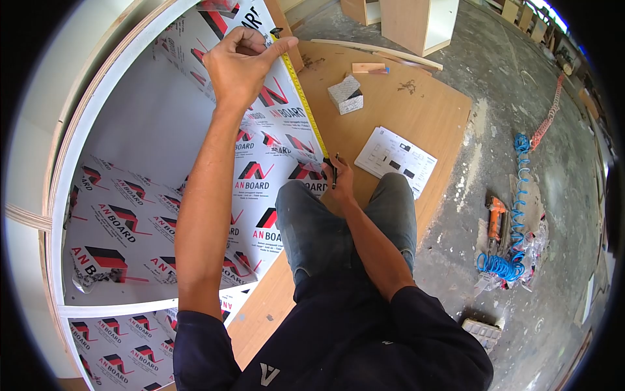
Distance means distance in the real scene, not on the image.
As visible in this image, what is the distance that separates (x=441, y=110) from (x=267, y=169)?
0.893m

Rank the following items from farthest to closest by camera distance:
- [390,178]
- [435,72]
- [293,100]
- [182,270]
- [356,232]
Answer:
[435,72]
[390,178]
[356,232]
[293,100]
[182,270]

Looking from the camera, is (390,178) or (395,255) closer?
(395,255)

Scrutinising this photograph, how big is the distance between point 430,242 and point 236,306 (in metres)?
0.859

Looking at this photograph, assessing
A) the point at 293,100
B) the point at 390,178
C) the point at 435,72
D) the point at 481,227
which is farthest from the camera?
the point at 435,72

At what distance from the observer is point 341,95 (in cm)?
78.7

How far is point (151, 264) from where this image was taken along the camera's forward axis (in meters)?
0.361

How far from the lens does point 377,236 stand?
430mm

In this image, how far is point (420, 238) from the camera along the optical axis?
704 millimetres

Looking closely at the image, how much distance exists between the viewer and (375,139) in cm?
81.3

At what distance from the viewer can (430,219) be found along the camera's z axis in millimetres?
734

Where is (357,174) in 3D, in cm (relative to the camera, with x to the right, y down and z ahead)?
(17.8, -13.2, 81.2)

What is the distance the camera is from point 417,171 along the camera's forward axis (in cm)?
74.6

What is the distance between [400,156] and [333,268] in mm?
561

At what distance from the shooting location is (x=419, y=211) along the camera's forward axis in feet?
2.343

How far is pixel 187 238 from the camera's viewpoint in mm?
221

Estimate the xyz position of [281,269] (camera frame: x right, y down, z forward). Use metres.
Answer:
(-0.137, 0.265, 0.819)

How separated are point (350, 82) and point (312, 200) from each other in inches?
23.04

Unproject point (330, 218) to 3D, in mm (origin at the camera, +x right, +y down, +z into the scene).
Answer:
(45, 32, 558)

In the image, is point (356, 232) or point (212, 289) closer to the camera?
point (212, 289)

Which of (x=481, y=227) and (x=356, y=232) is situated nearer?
(x=356, y=232)

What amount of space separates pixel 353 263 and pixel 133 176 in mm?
924

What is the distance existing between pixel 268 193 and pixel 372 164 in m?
0.439
